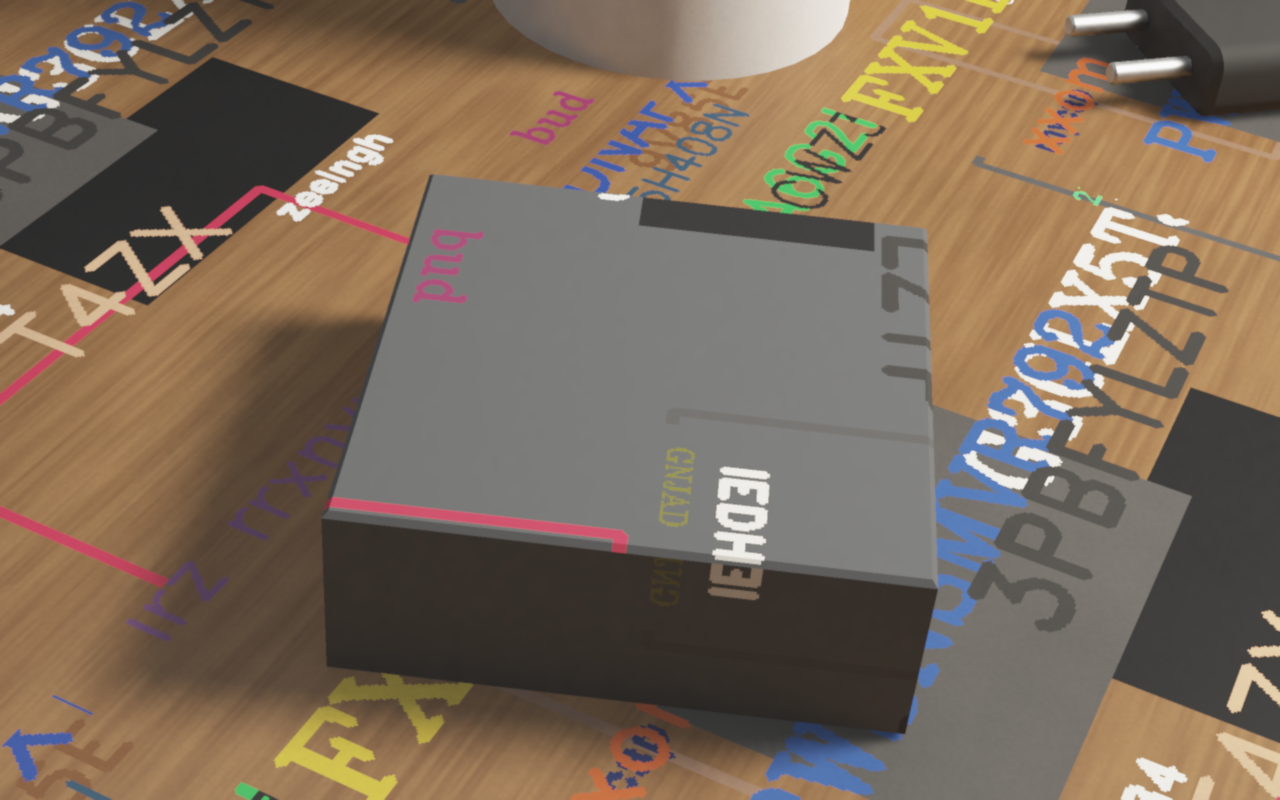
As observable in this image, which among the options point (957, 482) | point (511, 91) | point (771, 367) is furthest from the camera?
point (511, 91)

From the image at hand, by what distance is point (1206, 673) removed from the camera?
0.288 metres

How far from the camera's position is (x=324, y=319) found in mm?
337

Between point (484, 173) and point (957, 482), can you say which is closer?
point (957, 482)

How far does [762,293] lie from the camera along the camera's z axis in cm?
30.2

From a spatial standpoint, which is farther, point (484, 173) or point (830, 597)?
point (484, 173)

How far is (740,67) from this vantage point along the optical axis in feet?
1.328

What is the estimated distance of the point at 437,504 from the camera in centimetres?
26.2

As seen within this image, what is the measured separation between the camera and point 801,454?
27.4 centimetres

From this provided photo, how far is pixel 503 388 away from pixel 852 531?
0.052 metres

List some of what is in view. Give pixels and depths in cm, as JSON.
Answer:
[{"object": "charger", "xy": [1198, 50], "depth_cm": 40.2}]

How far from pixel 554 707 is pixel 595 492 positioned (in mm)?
31

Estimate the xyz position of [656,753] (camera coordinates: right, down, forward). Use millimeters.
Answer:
(2, 46, 270)

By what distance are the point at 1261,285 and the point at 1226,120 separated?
5.6 centimetres

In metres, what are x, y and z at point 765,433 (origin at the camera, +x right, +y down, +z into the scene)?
(0.017, 0.005, 0.277)

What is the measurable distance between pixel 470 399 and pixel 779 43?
0.507 feet

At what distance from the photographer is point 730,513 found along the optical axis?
264mm

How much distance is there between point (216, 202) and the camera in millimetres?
360
